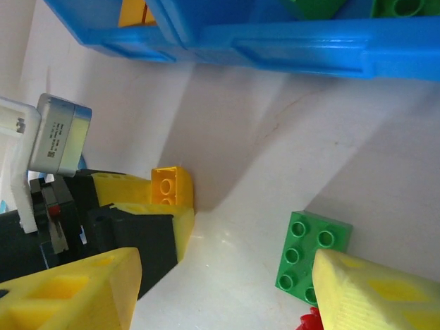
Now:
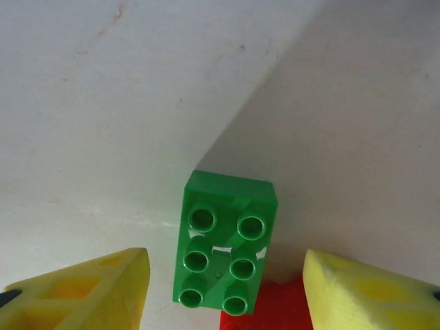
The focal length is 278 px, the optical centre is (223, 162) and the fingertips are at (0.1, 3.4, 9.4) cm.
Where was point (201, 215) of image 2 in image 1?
[297, 226]
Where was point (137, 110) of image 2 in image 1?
[277, 173]
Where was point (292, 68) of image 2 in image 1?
[366, 154]
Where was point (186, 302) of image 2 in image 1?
[282, 285]
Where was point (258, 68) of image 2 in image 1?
[345, 154]
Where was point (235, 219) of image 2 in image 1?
[318, 232]
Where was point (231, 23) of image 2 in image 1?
[331, 131]
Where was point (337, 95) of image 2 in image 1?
[398, 171]
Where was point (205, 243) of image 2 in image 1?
[298, 244]
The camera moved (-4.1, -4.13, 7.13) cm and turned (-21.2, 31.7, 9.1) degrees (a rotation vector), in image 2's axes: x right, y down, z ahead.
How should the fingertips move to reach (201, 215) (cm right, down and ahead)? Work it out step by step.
Same point in image 1: (297, 226)
Lens distortion: small
Without the rotation = (297, 226) rotated by (21.2, -31.7, -9.1) degrees = (139, 120)
Disparity in y = 120 - 215 = -95 px
Pixels from centre = 120 - 162 = -42 px
Depth = (focal length × move down - pixels from centre × move ahead) / disparity = (278 × (-4.13) - (-42) × 7.13) / (-95) = (-1148.14 - (-299.46)) / (-95) = -848.68 / (-95) = 8.9 cm
Right of the camera = (x - centre x) × depth / focal length = (201 - 223) × 8.9 / 278 = -0.7 cm
Down from the camera = (y - centre y) × depth / focal length = (215 - 162) × 8.9 / 278 = 1.7 cm
From the fingertips = (right, down, depth) - fingertips = (-0.7, 1.7, 8.9) - (0.1, 3.4, 9.4) = (-0.8, -1.7, -0.5) cm
Between the fingers? maybe
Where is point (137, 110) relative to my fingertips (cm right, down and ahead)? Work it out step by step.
Same point in image 1: (277, 173)
Lens distortion: small
Without the rotation = (277, 173) rotated by (21.2, -31.7, -9.1) degrees = (107, 66)
Disparity in y = 66 - 110 = -44 px
Pixels from centre = 66 - 162 = -96 px
Depth = (focal length × move down - pixels from centre × move ahead) / disparity = (278 × (-4.13) - (-96) × 7.13) / (-44) = (-1148.14 - (-684.48)) / (-44) = -463.66 / (-44) = 10.5 cm
Right of the camera = (x - centre x) × depth / focal length = (137 - 223) × 10.5 / 278 = -3.2 cm
Down from the camera = (y - centre y) × depth / focal length = (110 - 162) × 10.5 / 278 = -2.0 cm
From the fingertips = (right, down, depth) - fingertips = (-3.2, -2.0, 10.5) - (0.1, 3.4, 9.4) = (-3.3, -5.4, 1.1) cm
Between the fingers? no
